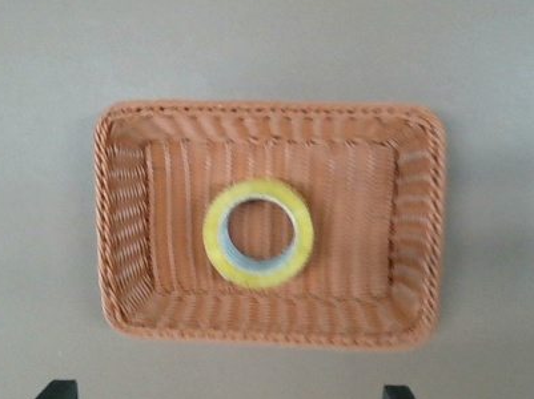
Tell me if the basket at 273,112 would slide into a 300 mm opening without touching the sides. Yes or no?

yes

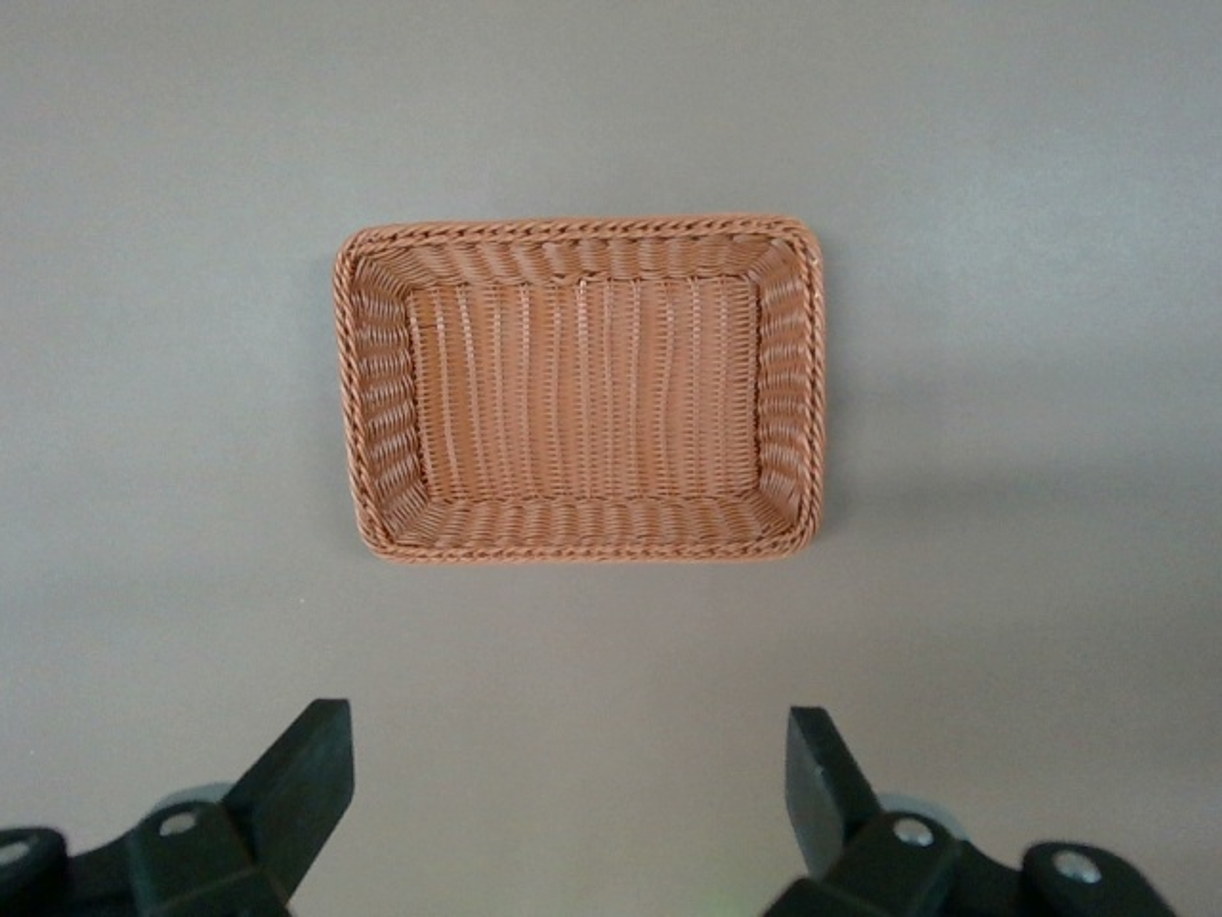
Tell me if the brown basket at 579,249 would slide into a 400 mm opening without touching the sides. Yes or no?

yes

